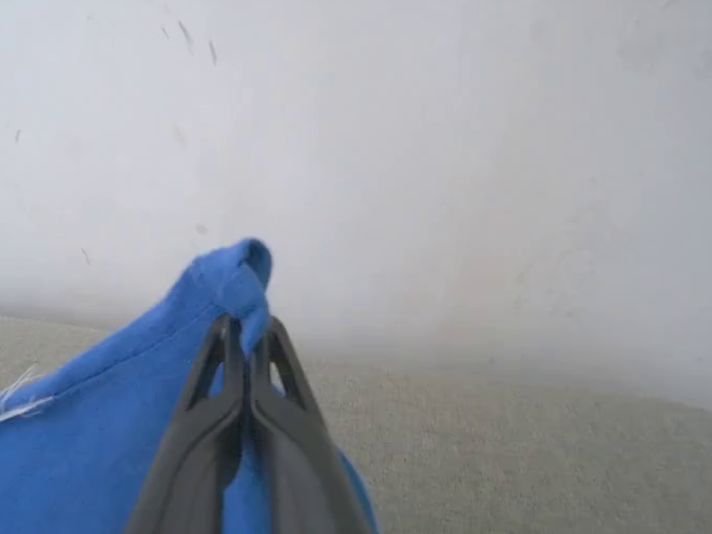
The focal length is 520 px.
From the camera, how far is the surface at 675,87?

About 34.3 cm

How far is the surface at 397,321 from me, looking through this camera?

About 49.1 cm

Quick one: depth of the surface at 282,232?

About 43.5 cm

which one closer to camera, the surface at 511,320 or the surface at 636,234?

The surface at 636,234

Compare the depth of the surface at 585,10 and the surface at 138,208; which is closer to the camera?

The surface at 585,10

Distance, the surface at 138,208 to the surface at 282,232?

About 12.9 cm

How far are the surface at 675,87 and the surface at 511,320 from each other?

About 21.3 cm

